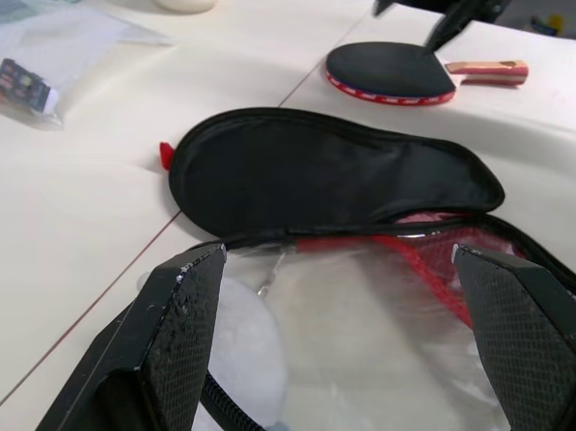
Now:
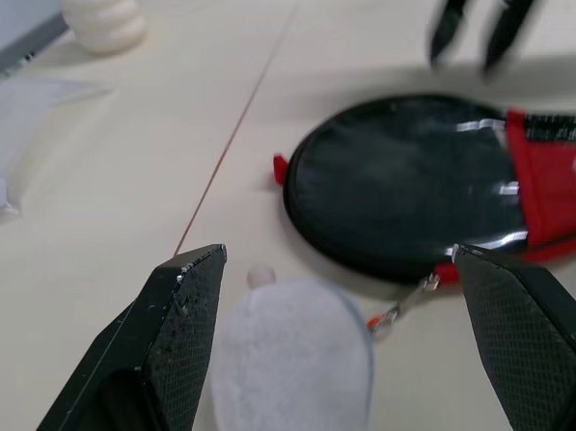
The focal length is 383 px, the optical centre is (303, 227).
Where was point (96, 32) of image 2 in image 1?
out of view
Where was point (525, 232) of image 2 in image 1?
hidden
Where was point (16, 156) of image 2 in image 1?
[74, 76]
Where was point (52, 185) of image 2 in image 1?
[97, 111]
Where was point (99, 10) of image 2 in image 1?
out of view
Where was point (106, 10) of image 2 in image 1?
out of view
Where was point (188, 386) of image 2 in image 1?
on the gripper
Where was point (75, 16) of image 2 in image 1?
out of view
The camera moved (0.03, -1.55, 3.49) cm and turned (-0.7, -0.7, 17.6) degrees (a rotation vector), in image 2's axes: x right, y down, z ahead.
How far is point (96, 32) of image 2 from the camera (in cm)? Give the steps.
In image 1: out of view, so can't triangulate
Depth by eye ≈ 49.9 cm
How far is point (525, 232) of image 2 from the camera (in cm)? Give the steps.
In image 1: hidden, so can't triangulate
Depth by eye ≈ 21.3 cm
